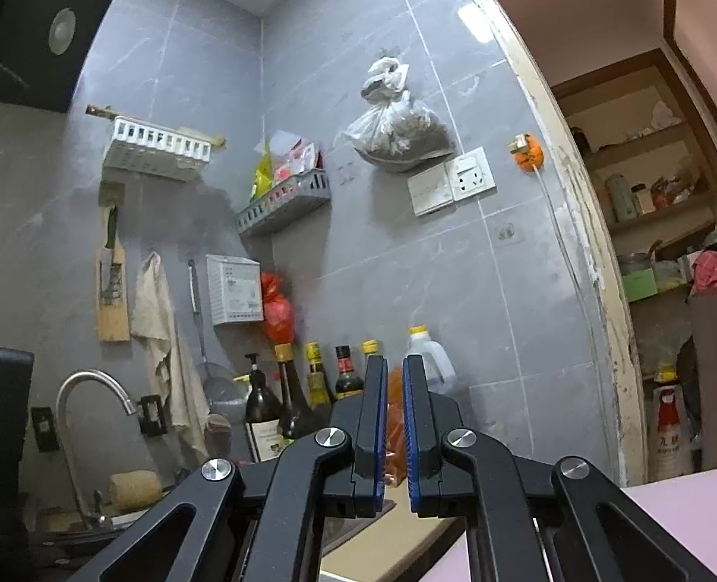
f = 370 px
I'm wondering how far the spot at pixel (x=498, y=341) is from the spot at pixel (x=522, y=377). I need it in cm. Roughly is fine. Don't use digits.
eight centimetres
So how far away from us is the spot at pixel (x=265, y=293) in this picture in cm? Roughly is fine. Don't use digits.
eighty-seven centimetres
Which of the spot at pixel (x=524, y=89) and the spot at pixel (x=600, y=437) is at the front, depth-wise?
the spot at pixel (x=600, y=437)
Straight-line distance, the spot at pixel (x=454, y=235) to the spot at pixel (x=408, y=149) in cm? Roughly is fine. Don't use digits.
eighteen centimetres
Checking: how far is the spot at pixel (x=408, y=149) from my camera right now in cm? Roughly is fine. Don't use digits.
sixty-five centimetres
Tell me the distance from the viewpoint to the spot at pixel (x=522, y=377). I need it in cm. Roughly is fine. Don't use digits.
fifty-eight centimetres
